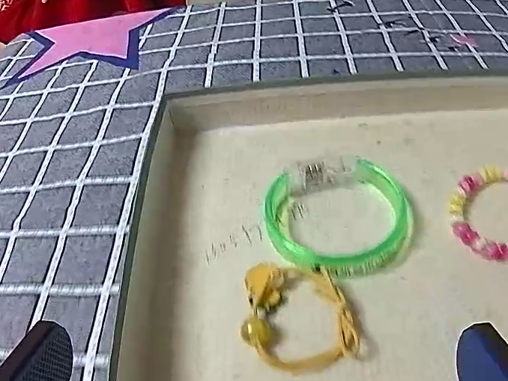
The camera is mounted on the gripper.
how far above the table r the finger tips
roughly 84 mm
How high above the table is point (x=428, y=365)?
roughly 0 mm
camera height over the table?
roughly 202 mm
